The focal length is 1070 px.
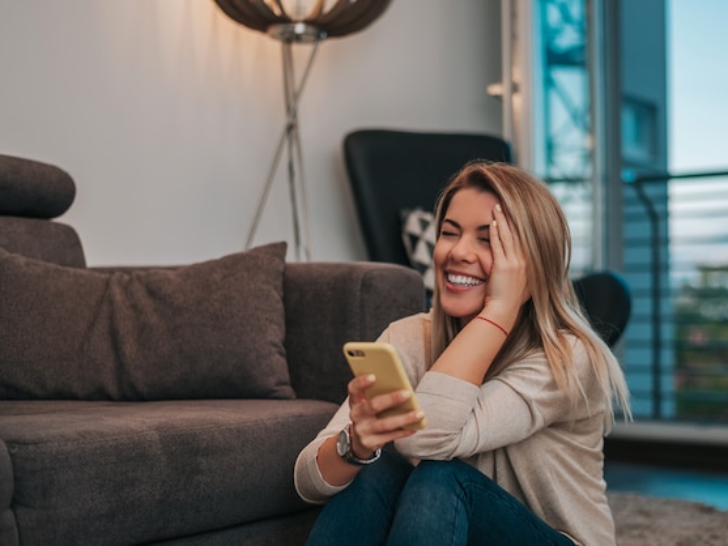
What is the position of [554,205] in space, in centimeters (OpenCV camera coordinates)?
(27, -10, 153)

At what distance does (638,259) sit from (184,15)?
3445mm

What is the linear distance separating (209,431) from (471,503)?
472mm

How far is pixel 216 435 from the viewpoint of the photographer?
1.65 metres

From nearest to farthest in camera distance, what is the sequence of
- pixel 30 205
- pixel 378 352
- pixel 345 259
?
pixel 378 352 → pixel 30 205 → pixel 345 259

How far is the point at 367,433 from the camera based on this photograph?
132cm

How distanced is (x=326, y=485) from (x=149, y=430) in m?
0.31

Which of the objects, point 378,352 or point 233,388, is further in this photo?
point 233,388

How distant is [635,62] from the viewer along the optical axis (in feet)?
18.1

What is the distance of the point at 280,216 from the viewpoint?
3454 mm

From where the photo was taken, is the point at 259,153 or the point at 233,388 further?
the point at 259,153

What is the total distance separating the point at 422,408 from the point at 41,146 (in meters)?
1.66

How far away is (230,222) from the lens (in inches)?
129

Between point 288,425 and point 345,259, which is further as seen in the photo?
point 345,259

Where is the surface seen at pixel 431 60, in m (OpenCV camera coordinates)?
(0.25, -0.78, 3.95)

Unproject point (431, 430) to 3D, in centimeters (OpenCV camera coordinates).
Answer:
(9, 20, 138)

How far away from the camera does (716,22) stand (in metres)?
5.14

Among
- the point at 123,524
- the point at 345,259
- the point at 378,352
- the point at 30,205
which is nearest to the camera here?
the point at 378,352

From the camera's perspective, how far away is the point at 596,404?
1.50 m

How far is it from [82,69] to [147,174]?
338 mm

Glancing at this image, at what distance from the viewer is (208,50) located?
322 cm

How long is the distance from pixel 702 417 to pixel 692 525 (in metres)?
1.95

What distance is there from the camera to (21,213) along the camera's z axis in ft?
7.62
